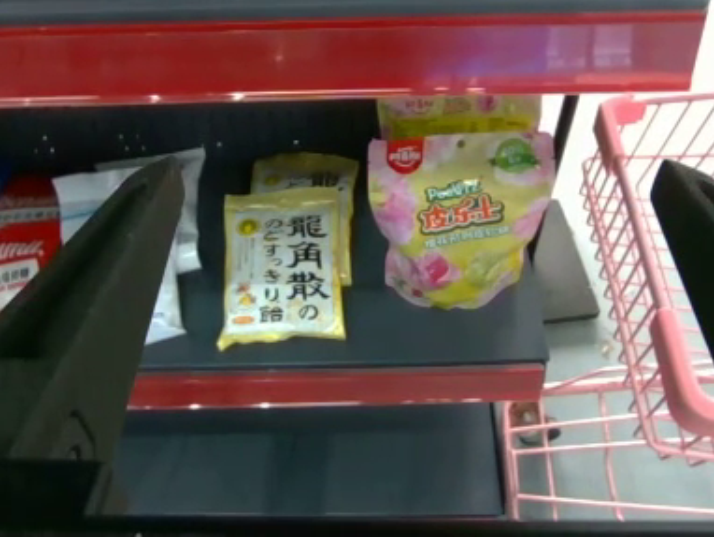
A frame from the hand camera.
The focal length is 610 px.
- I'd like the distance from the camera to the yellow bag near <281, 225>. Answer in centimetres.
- roughly 71 centimetres
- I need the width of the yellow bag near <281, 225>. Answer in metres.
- roughly 0.12 metres
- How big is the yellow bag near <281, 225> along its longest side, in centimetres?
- roughly 17 centimetres
